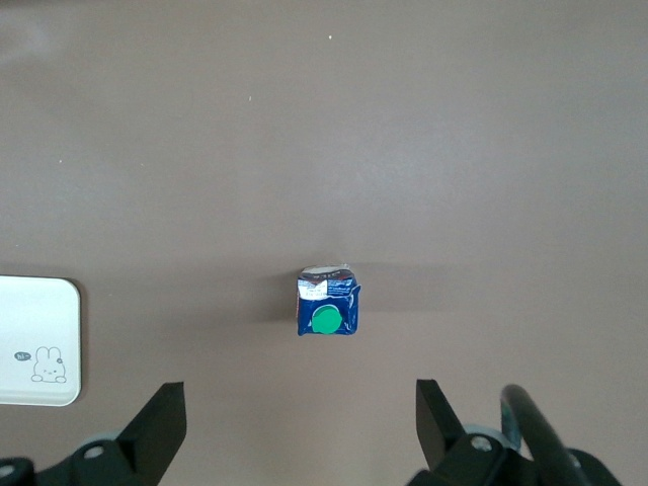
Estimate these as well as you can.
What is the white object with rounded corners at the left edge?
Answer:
It is a flat white item, perhaps a tray or case, with a small bunny drawing on it.
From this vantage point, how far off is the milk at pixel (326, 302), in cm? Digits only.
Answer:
44.7
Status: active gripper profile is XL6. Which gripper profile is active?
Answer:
The active gripper profile is XL6.
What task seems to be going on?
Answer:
The gripper seems to be approaching a small blue carton, perhaps to pick it up.
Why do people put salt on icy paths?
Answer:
Salt lowers the freezing point of water, which helps the ice melt.
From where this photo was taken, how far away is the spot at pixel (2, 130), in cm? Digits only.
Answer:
62.6
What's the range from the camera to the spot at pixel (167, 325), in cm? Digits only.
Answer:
64.7
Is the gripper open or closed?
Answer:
Open
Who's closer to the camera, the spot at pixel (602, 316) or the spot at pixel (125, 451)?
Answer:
spot at pixel (125, 451)
